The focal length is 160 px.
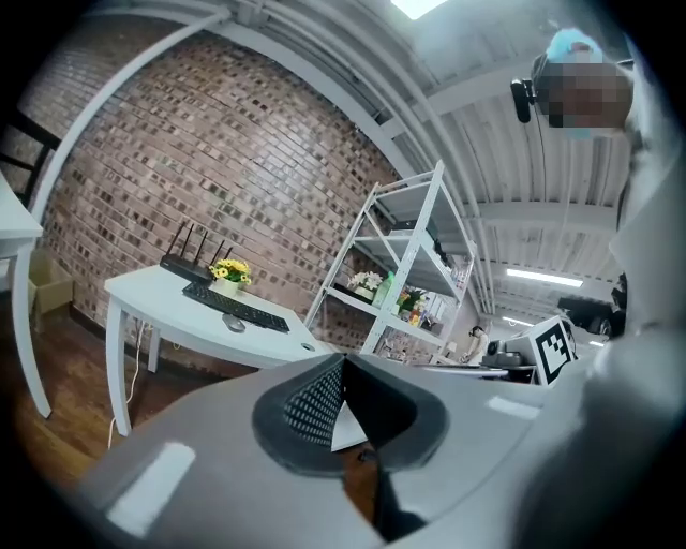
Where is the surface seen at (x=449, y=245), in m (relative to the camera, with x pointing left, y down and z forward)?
(-0.969, -0.261, 1.292)

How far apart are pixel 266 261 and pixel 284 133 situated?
0.890 metres

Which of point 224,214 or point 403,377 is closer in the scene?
point 403,377

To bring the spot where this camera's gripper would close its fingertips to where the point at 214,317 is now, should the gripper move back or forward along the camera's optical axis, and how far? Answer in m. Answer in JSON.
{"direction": "forward", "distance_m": 0.330}

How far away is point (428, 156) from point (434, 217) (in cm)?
84.4

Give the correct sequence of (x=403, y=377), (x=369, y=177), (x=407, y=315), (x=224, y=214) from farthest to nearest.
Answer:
(x=369, y=177) → (x=407, y=315) → (x=224, y=214) → (x=403, y=377)

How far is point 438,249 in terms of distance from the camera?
0.899m

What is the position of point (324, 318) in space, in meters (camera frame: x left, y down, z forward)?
(0.142, 0.358, 1.250)

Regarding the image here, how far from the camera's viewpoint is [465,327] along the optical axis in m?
3.738

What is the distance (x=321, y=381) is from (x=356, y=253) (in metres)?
1.274

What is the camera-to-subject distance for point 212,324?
0.403 meters

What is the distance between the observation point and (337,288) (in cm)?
113.0

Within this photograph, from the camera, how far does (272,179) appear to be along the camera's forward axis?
897 mm

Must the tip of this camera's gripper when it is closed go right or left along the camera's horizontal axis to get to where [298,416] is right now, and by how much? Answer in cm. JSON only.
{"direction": "left", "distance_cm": 2.7}

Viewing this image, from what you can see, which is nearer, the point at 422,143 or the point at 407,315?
the point at 407,315

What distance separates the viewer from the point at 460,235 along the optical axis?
109.6cm

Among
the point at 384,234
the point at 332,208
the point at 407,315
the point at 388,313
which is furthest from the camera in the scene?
the point at 384,234

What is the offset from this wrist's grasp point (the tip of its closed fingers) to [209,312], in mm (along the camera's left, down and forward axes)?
(454, 77, 338)

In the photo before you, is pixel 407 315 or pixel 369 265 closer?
pixel 407 315

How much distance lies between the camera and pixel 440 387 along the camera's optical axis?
5.6 centimetres

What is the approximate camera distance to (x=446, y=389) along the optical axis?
0.175 feet

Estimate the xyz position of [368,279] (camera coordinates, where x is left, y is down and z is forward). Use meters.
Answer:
(-0.157, 0.033, 0.967)

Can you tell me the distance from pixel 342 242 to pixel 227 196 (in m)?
0.841

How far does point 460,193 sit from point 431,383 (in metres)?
2.550

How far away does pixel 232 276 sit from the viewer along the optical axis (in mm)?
688

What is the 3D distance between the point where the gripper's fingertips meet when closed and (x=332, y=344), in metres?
1.304

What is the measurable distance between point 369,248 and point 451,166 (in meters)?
1.521
